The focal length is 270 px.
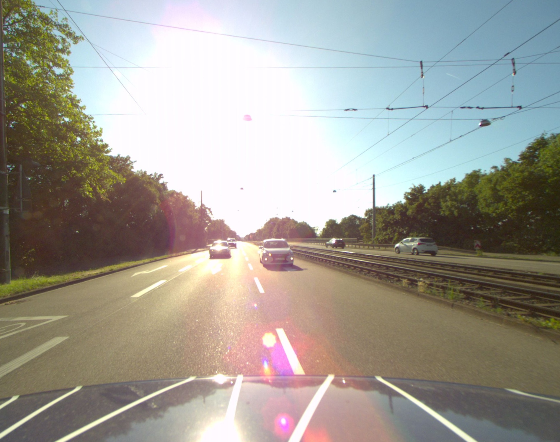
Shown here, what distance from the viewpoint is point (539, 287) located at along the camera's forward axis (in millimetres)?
8659

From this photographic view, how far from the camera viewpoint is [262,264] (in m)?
16.0

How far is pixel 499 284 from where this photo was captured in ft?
28.9

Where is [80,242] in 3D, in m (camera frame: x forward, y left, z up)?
(17.70, 14.73, -1.51)

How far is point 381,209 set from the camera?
52628mm

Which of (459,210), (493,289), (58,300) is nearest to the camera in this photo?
(58,300)

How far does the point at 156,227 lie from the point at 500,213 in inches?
1337

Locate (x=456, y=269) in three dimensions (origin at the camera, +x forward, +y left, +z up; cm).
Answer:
(1350, -783, -228)

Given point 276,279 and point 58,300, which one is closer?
point 58,300

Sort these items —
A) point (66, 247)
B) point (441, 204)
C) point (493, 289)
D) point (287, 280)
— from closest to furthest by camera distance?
point (493, 289), point (287, 280), point (66, 247), point (441, 204)

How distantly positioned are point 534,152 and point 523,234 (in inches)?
379

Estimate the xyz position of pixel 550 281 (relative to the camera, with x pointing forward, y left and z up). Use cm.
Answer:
(986, -845, -200)

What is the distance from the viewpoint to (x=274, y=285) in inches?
364

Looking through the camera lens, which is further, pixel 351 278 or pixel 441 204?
pixel 441 204

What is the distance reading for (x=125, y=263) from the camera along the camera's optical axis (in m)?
17.7

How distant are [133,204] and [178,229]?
12.3m

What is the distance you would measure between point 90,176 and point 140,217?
1080 centimetres

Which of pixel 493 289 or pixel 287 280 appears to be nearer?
pixel 493 289

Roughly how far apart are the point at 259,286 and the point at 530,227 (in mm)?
27189

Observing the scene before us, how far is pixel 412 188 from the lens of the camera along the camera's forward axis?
4253 cm

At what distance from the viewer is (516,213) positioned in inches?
997

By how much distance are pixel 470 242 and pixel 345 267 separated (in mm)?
23022

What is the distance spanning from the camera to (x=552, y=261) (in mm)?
20489
